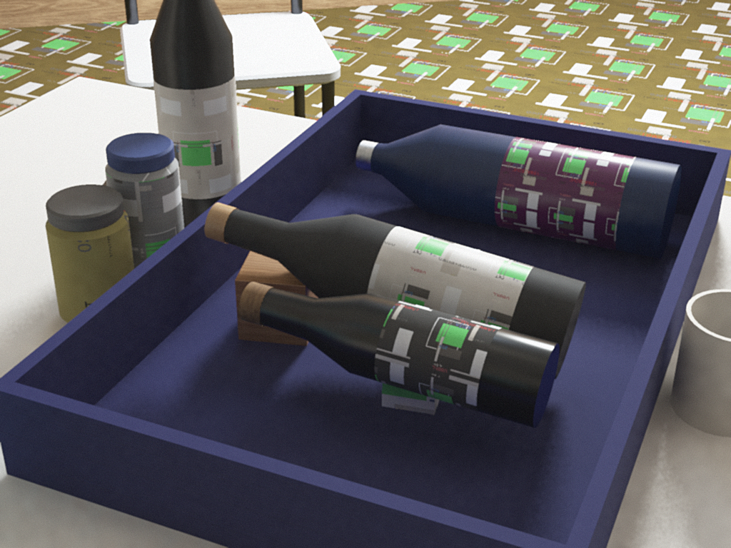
Seen from the camera, which is farther off, the jar at [86, 245] or point [231, 460]? Answer: The jar at [86, 245].
Distance between the bottle at [409, 270] and the jar at [86, 245] please
No need to be exact. Spell it out. Answer: Twenty-six centimetres.
So how far is point [250, 318] from point [649, 294]? No need to be exact. Spell it out. Answer: Thirty-seven centimetres.
At what distance from the camera does point [326, 362] appear? No need to be exact. Spell it out. Answer: Eighty-eight centimetres.
Tell me the distance between the camera and point [462, 320]. No need to be exact. Spell it out. Answer: Seventy-six centimetres.
